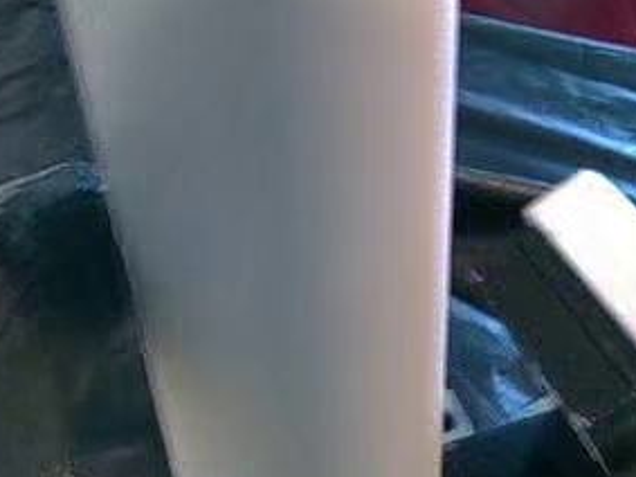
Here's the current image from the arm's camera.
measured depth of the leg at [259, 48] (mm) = 62
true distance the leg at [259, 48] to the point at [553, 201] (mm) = 88
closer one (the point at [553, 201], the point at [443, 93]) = point at [443, 93]
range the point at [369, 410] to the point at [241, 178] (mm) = 29
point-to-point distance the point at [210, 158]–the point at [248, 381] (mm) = 24
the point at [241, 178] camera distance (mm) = 70
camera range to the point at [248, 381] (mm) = 85
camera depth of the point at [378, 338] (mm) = 83
